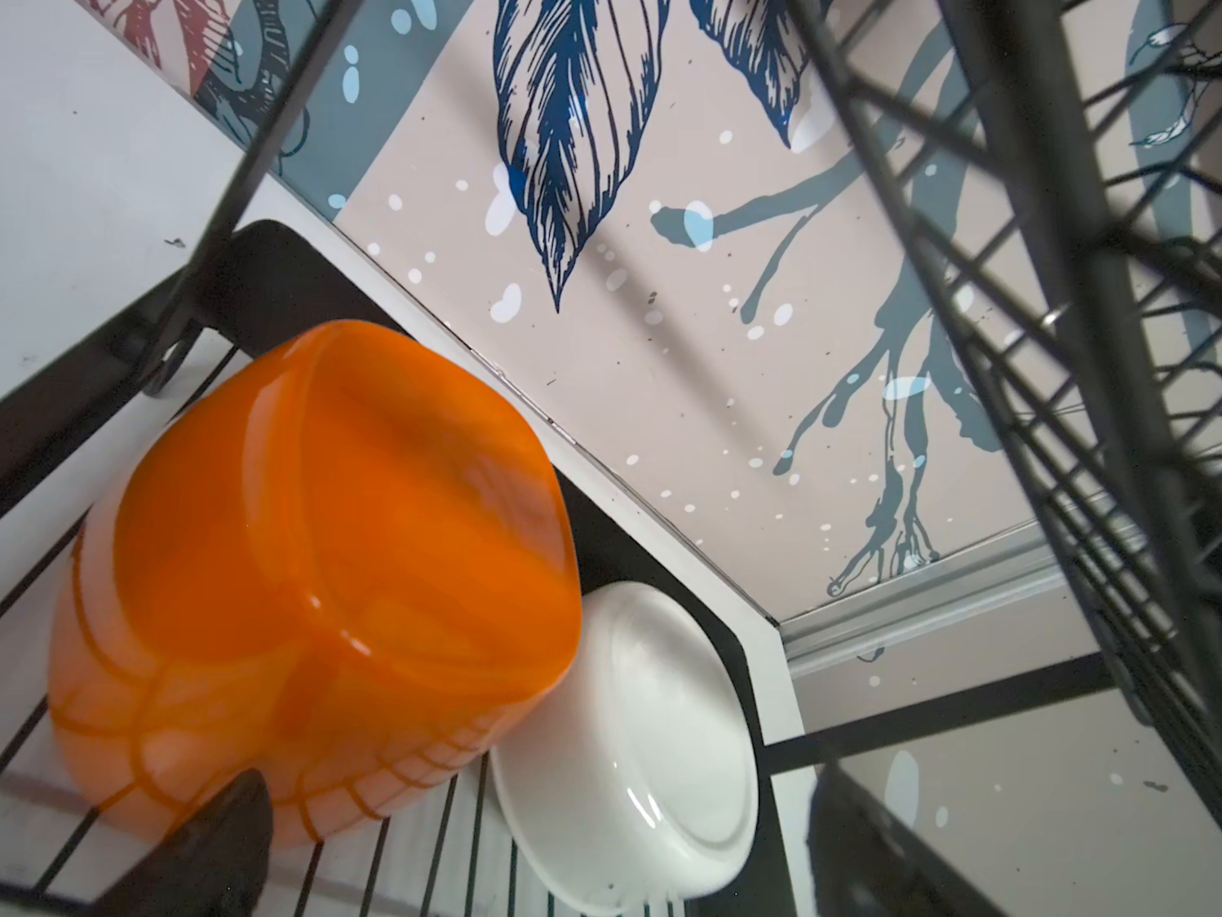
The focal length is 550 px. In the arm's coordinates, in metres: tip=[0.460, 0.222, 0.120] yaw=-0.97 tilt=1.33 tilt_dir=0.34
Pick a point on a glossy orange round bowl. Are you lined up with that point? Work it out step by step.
Glossy orange round bowl: pixel (316, 620)
Going straight down, the gripper lands at: (254, 884)
Gap right in the image ≈ -0.041 m, ignoring height (the point only appears right of the landing spot because of the viewpoint)
Gap up in the image ≈ 0.020 m
Image right, in the arm's axes = (cos(yaw), sin(yaw)) = (cos(-0.97), sin(-0.97)) = (0.565, -0.825)
Image up, in the arm's axes = (-sin(yaw), cos(yaw)) = (0.825, 0.565)
Move = gap right * image right + gap up * image up = -0.041 * (0.565, -0.825) + 0.020 * (0.825, 0.565) = (-0.007, 0.045) m
Goal = tip + move = (0.460, 0.222) + (-0.007, 0.045) = (0.453, 0.267) m
Distance to move = sqrt((-0.007)^2 + 0.045^2) = 0.046 m
Lined up (within 0.02 m)? 0.046 >= 0.02, so no
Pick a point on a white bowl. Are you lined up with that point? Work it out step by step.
White bowl: pixel (626, 783)
Going straight down, the gripper lands at: (254, 884)
Gap right in the image ≈ 0.075 m
Gap up in the image ≈ 0.024 m
Image right, in the arm's axes = (cos(yaw), sin(yaw)) = (cos(-0.97), sin(-0.97)) = (0.565, -0.825)
Image up, in the arm's axes = (-sin(yaw), cos(yaw)) = (0.825, 0.565)
Move = gap right * image right + gap up * image up = 0.075 * (0.565, -0.825) + 0.024 * (0.825, 0.565) = (0.062, -0.048) m
Goal = tip + move = (0.460, 0.222) + (0.062, -0.048) = (0.522, 0.174) m
Distance to move = sqrt(0.062^2 + (-0.048)^2) = 0.078 m
Lined up (within 0.02 m)? 0.078 >= 0.02, so no
